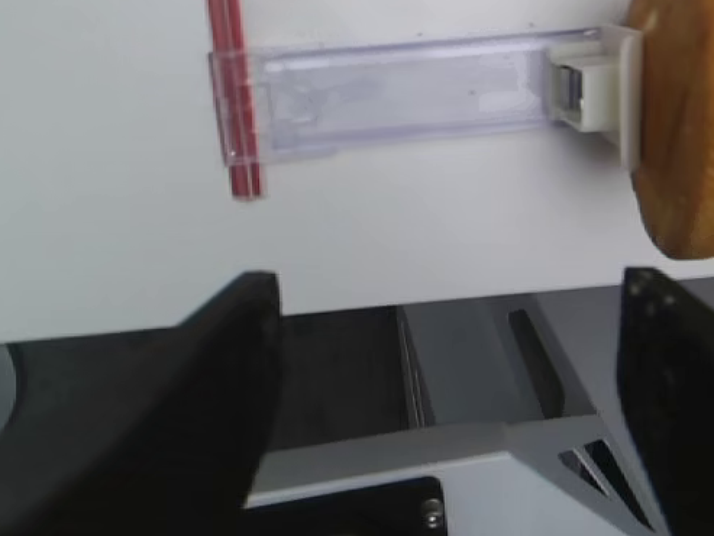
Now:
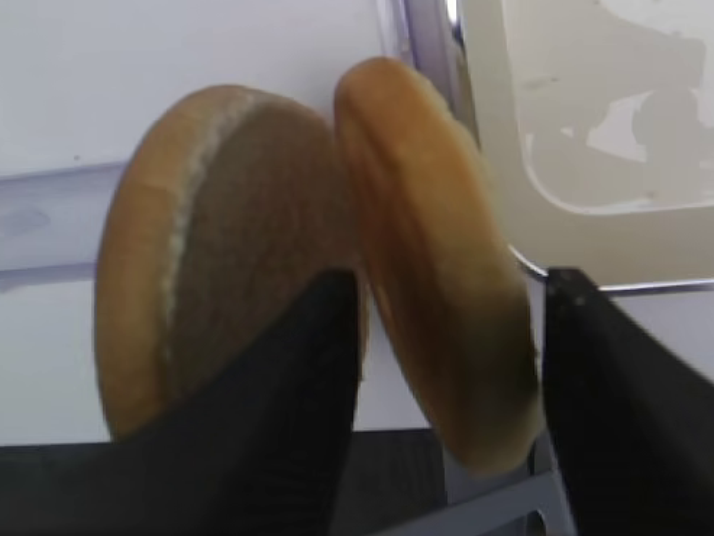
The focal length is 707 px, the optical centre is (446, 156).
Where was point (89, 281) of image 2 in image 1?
[405, 145]
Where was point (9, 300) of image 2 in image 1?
[326, 162]
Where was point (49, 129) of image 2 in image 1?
[409, 6]
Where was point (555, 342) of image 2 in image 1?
on the gripper
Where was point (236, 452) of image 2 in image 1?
on the gripper
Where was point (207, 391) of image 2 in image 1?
on the gripper
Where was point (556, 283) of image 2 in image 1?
on the gripper
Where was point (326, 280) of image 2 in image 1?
on the gripper
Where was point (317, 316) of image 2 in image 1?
on the gripper
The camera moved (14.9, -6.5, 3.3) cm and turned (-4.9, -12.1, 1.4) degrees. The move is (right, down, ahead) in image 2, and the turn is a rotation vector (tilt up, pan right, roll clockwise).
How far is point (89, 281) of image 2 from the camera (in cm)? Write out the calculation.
Match in image 1: (405, 145)
Lens distortion: small
Without the rotation = (405, 145) rotated by (4.9, 12.1, -1.4) degrees = (554, 83)
Parallax in x = 554 - 89 = 465 px
Pixels from centre = 554 - 446 = 108 px
Depth = (focal length × move right - pixels from centre × move ahead) / parallax = (707 × 14.9 - 108 × 3.3) / 465 = (10534.3 - 356.4) / 465 = 10177.9 / 465 = 21.9 cm
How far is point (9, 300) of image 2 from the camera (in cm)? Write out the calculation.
Match in image 1: (326, 162)
Lens distortion: small
Without the rotation = (326, 162) rotated by (4.9, 12.1, -1.4) degrees = (476, 103)
Parallax in x = 476 - 9 = 467 px
Pixels from centre = 476 - 446 = 30 px
Depth = (focal length × move right - pixels from centre × move ahead) / parallax = (707 × 14.9 - 30 × 3.3) / 467 = (10534.3 - 99) / 467 = 10435.3 / 467 = 22.3 cm
